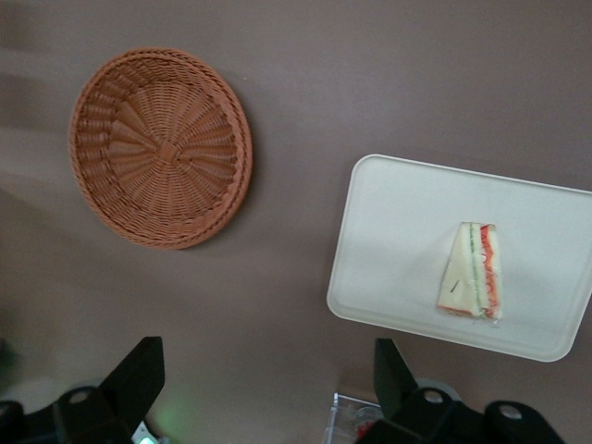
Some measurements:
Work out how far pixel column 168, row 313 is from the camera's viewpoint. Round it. Somewhere near 64 centimetres.
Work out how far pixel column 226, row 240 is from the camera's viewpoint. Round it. Somewhere near 60 centimetres.
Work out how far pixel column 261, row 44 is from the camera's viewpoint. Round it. Somewhere near 53 centimetres.
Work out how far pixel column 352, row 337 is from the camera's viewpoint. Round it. Somewhere near 60 centimetres.
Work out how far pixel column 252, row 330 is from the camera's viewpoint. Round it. Somewhere near 62 centimetres.
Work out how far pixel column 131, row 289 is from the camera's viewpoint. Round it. Somewhere near 64 centimetres.
